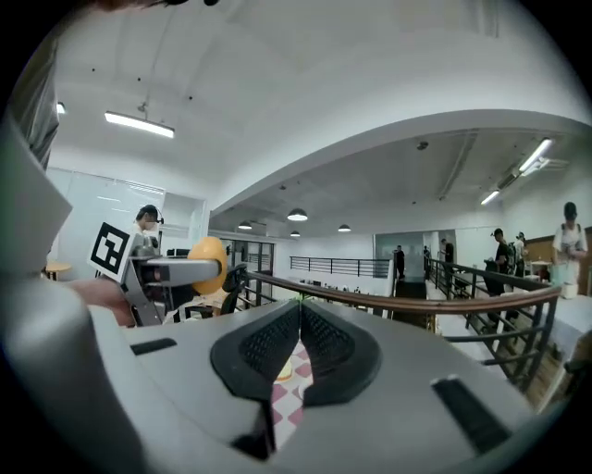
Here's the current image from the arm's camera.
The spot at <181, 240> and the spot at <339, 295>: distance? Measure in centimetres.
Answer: 413.5 centimetres
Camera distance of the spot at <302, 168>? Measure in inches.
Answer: 55.9 inches
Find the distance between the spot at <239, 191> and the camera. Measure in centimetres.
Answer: 207.0 centimetres
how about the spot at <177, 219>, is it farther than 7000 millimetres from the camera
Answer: no
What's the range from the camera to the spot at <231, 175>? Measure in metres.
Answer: 2.495 metres
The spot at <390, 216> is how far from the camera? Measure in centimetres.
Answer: 494.4 centimetres
